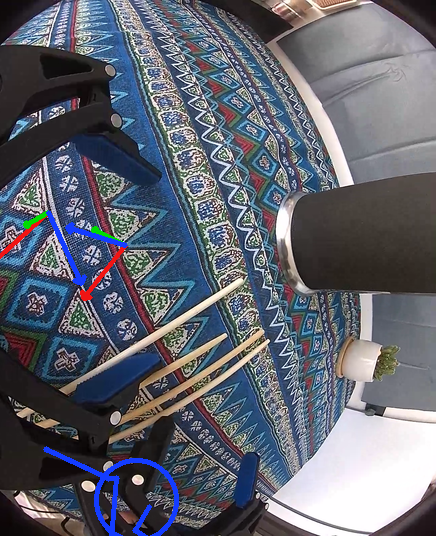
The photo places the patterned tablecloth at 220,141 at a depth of 14.6cm.
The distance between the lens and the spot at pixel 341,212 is 14.1cm.
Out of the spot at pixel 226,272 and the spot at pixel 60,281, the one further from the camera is the spot at pixel 226,272.
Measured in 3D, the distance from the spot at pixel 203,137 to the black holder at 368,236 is 14.6cm.
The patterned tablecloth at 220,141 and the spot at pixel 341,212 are 11.4cm apart.
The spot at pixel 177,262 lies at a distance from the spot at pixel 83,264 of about 5.7cm.
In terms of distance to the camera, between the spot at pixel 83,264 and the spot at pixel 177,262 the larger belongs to the spot at pixel 177,262.
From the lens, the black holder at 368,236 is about 12.2cm away.
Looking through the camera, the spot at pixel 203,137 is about 13.7cm away.
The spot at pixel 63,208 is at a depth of 8.5cm.
